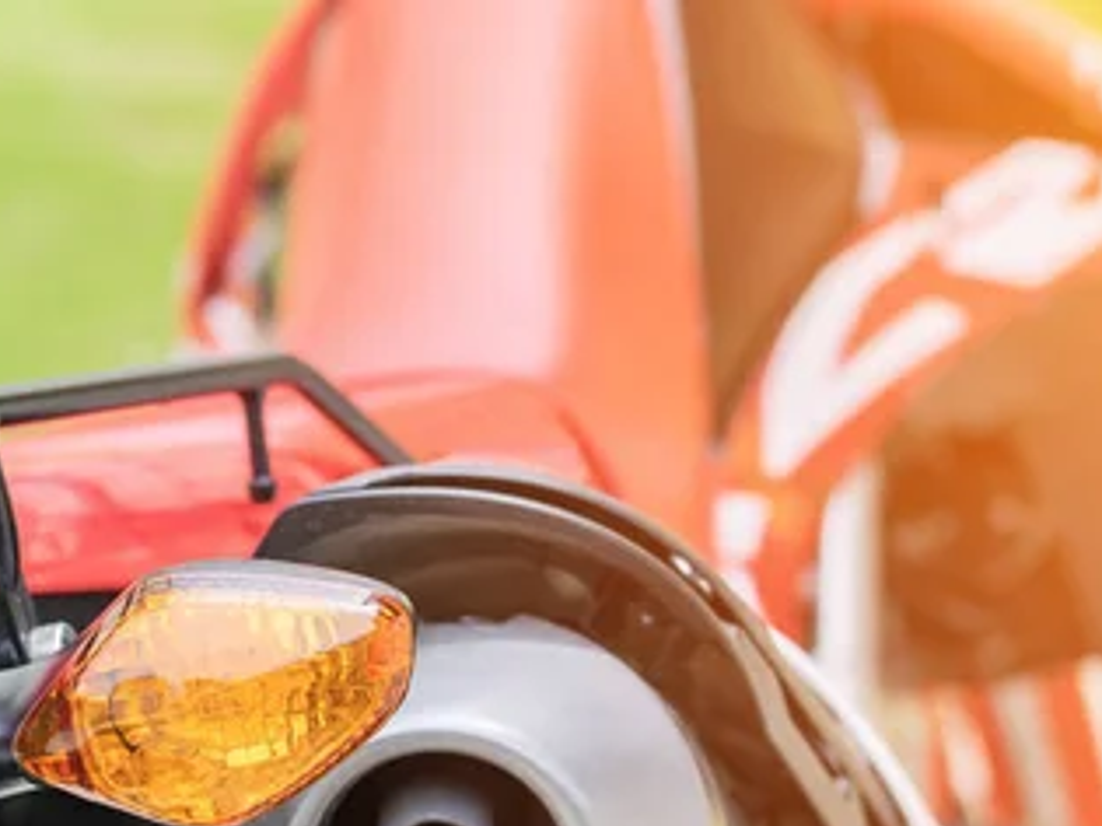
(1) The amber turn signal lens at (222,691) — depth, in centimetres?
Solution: 73.6 centimetres
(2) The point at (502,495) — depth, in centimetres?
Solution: 80.3 centimetres
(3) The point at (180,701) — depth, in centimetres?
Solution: 73.5 centimetres
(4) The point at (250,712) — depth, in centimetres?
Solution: 73.9 centimetres
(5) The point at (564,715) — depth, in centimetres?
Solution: 80.6 centimetres
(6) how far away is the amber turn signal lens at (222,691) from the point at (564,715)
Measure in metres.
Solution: 0.101 metres
